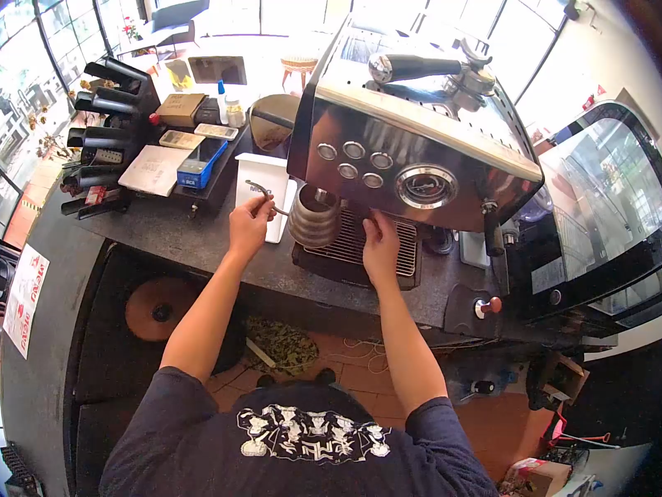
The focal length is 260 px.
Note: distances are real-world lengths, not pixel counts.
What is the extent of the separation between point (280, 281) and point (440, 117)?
52.6 cm

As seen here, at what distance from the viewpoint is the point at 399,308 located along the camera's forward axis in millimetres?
423

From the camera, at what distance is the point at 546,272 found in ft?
1.707

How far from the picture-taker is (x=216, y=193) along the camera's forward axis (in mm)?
646

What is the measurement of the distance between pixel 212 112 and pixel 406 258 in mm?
699

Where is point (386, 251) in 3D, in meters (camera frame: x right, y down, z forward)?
(0.098, 0.004, 0.442)

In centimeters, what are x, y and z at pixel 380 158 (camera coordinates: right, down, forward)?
(5.0, -8.8, 23.6)

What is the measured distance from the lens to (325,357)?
139.1 centimetres

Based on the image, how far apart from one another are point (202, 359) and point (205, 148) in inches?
32.20

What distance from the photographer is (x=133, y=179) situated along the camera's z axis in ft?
1.791

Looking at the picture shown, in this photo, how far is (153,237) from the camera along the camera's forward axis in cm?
60.1

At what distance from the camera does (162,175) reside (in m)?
0.563

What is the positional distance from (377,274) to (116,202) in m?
0.786

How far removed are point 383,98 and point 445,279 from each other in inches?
24.59

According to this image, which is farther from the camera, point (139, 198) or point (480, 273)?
point (480, 273)

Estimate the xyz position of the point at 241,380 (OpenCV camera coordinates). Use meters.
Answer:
(-0.482, 0.733, 1.210)

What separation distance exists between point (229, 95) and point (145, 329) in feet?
2.714

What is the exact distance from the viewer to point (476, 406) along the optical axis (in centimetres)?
110.0

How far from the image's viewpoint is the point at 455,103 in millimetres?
292
